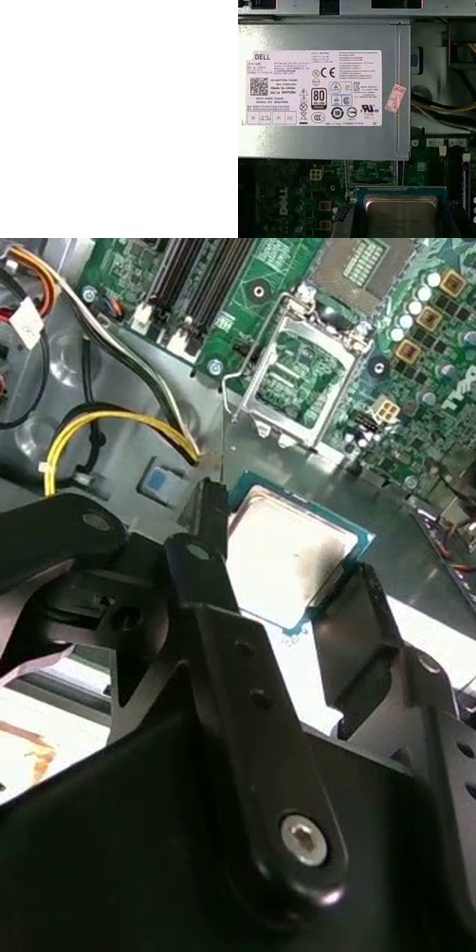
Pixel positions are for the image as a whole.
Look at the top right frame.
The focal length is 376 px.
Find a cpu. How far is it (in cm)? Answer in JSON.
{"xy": [400, 232], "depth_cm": 15.0}
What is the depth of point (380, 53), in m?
0.211
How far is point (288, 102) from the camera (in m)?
0.211
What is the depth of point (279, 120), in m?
0.212
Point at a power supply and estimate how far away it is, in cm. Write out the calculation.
Pixel: (301, 91)
Opposite edges: (292, 158), (294, 22)
Size in pixels = sqrt((294 - 292)**2 + (158 - 22)**2) = 136 px
Actual size ~ 7.7 cm
Distance from the camera = focal length * actual size / size in pixels = 376 * 7.7 / 136 = 21.3 cm
